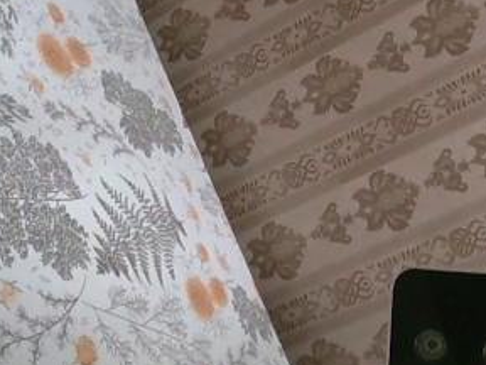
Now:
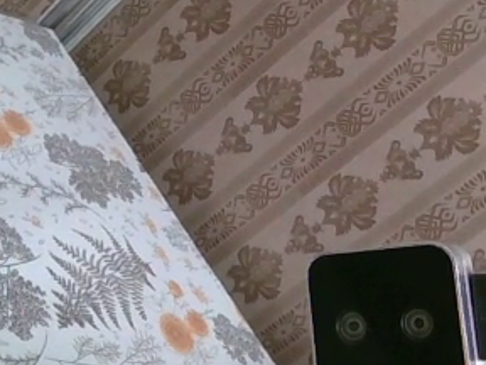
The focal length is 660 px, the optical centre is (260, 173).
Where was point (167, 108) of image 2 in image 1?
[219, 67]
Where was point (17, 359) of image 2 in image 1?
[57, 298]
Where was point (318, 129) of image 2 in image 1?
[370, 120]
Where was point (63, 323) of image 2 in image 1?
[101, 269]
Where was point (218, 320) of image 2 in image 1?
[237, 291]
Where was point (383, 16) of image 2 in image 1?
[462, 20]
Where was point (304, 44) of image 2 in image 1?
[374, 32]
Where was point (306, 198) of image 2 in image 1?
[343, 187]
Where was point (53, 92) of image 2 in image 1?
[114, 27]
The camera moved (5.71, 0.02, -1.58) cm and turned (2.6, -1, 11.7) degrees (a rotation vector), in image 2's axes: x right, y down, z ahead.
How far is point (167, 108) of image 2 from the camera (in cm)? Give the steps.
In image 1: (219, 67)
Lens distortion: small
With the camera's turn undone = (219, 67) rotated by (-2.6, 1, -11.7) degrees = (213, 107)
Shift in x = 213 − 167 = 46 px
Pixels from centre = 213 − 260 = -47 px
Depth = (focal length × move right − pixels from centre × move ahead) ÷ shift = (660 × 5.71 − (-47) × (-1.58)) ÷ 46 = (3768.6 − 74.26) ÷ 46 = 3694.34 ÷ 46 = 80.3 cm
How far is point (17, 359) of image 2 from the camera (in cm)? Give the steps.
In image 1: (57, 298)
Lens distortion: small
With the camera's turn undone = (57, 298) rotated by (-2.6, 1, -11.7) degrees = (100, 366)
Shift in x = 100 − 17 = 83 px
Pixels from centre = 100 − 260 = -160 px
Depth = (focal length × move right − pixels from centre × move ahead) ÷ shift = (660 × 5.71 − (-160) × (-1.58)) ÷ 83 = (3768.6 − 252.8) ÷ 83 = 3515.8 ÷ 83 = 42.4 cm
